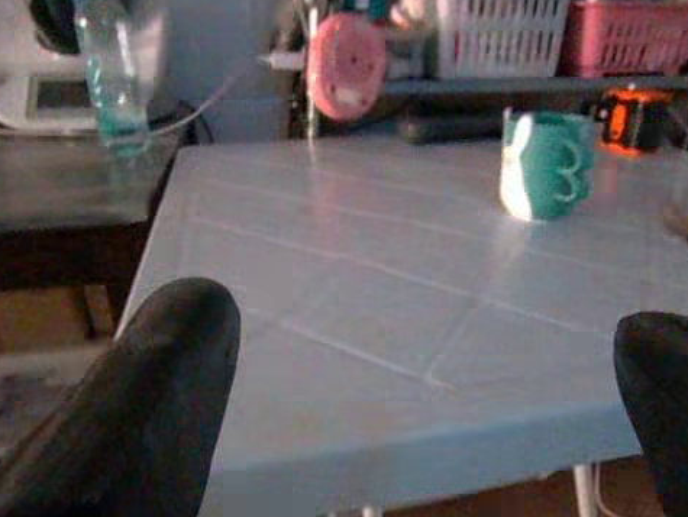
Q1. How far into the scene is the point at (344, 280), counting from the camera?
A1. 43.4 cm

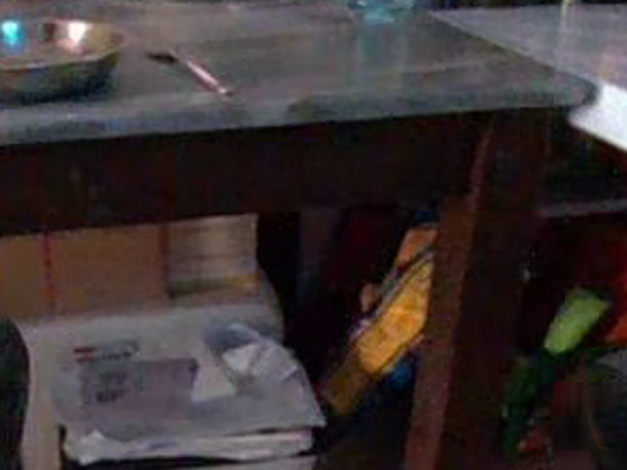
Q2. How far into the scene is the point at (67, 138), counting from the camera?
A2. 56.6 cm

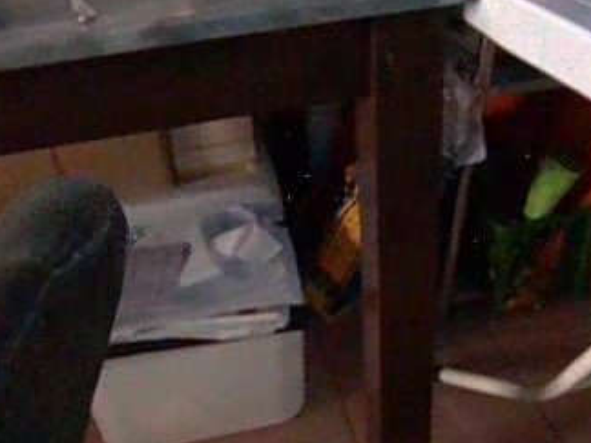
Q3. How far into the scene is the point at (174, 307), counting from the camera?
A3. 96.4 cm

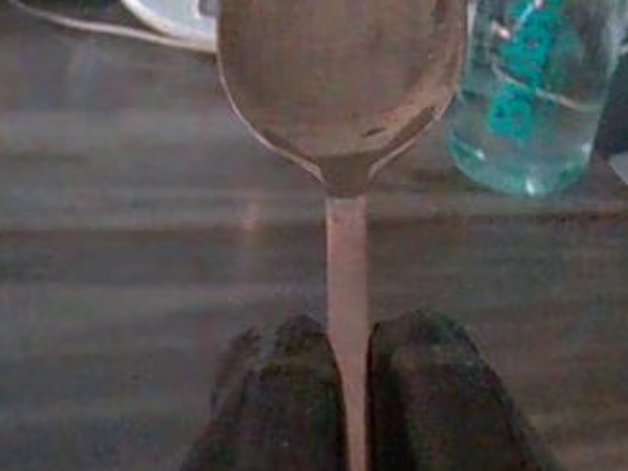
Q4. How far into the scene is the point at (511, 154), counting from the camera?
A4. 35.6 cm

